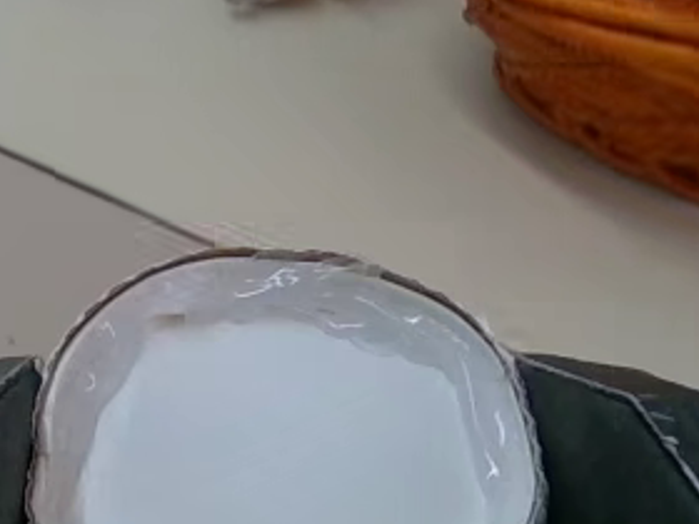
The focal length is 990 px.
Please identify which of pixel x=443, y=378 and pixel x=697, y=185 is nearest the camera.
Pixel x=443, y=378

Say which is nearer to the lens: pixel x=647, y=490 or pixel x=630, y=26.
Pixel x=647, y=490

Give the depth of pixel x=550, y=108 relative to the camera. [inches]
15.0 inches

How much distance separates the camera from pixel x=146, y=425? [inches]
3.9 inches

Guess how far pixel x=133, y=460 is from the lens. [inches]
3.7 inches

